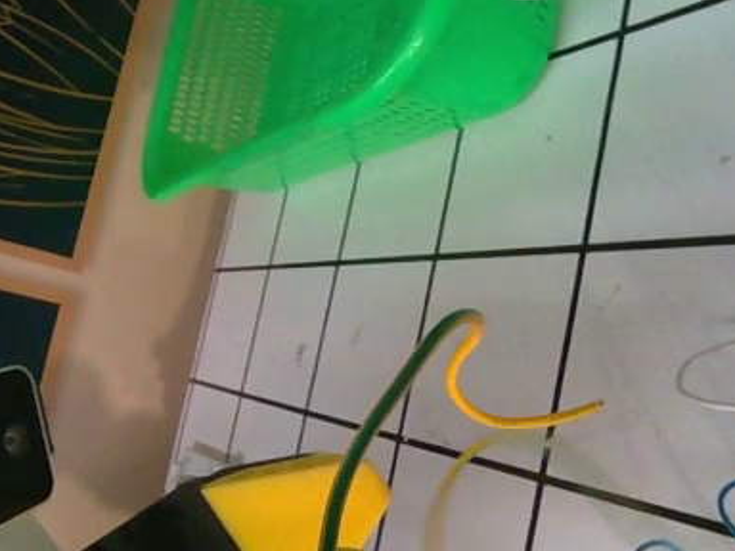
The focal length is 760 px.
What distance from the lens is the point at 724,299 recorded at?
278 mm

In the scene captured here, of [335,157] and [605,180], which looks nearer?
[605,180]

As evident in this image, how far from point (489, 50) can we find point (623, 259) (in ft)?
0.362

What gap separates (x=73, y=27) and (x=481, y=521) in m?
0.577

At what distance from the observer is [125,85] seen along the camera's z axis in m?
0.705

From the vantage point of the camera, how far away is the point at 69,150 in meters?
0.676

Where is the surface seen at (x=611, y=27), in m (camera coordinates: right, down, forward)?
(0.109, -0.112, 0.357)

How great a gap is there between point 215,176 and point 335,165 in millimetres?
85

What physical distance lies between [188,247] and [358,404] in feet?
1.169

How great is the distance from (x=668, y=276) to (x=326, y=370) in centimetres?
23.5

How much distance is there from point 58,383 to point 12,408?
497 millimetres

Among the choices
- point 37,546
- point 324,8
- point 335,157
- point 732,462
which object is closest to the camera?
point 37,546

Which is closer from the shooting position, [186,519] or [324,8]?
[186,519]

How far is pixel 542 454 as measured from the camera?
1.059 ft

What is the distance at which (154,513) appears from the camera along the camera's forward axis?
23.7 cm

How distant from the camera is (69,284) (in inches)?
26.48

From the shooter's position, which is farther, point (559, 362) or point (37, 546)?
point (559, 362)

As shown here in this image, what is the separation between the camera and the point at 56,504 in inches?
26.04

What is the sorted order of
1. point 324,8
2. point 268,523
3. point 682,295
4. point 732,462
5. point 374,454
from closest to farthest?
point 268,523
point 732,462
point 682,295
point 374,454
point 324,8

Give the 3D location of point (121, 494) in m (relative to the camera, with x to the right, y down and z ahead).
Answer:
(-0.235, 0.209, 0.693)

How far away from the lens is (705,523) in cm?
26.0

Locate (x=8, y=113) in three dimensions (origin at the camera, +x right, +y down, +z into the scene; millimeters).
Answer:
(-317, -143, 647)

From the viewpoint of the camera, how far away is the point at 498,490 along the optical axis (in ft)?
1.105
